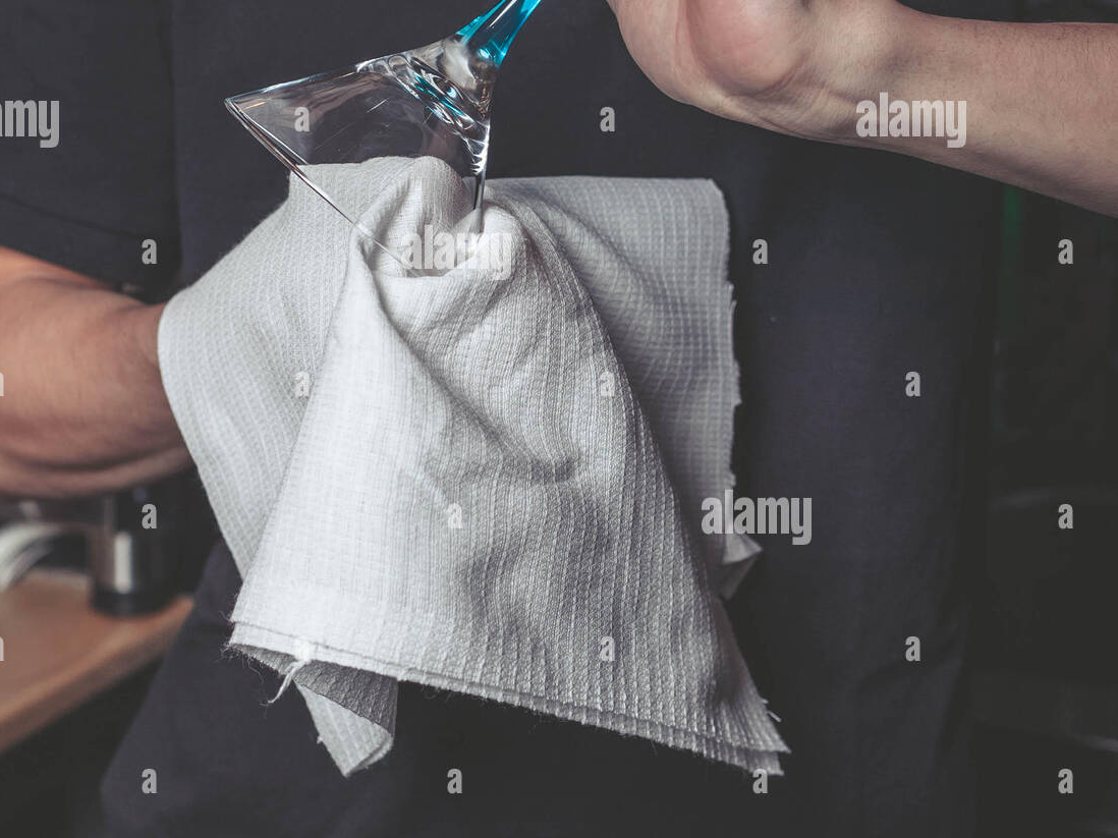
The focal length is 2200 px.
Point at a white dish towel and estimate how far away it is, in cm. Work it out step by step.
Location: (477, 452)
Edge pixels: (269, 219), (770, 771)
Span in pixels = sqrt((770 - 269)**2 + (771 - 219)**2) = 745 px
True span ~ 36.0 cm
Depth = focal length * true span / span in pixels = 2200 * 36.0 / 745 = 106.3 cm
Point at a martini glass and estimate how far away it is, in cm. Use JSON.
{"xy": [422, 85], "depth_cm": 107.4}
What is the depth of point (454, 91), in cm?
107.1
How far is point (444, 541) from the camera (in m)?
1.015
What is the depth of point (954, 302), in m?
1.291
